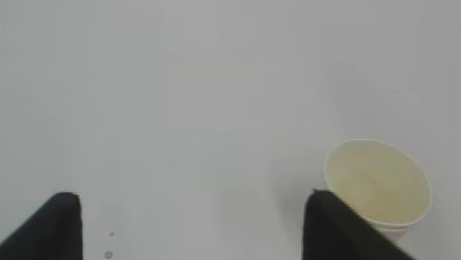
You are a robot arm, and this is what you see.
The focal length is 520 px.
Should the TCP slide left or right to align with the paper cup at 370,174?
right
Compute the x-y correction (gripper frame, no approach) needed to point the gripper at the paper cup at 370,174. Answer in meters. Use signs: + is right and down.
[0.139, 0.128]
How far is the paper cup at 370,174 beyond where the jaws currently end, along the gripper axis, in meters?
0.250
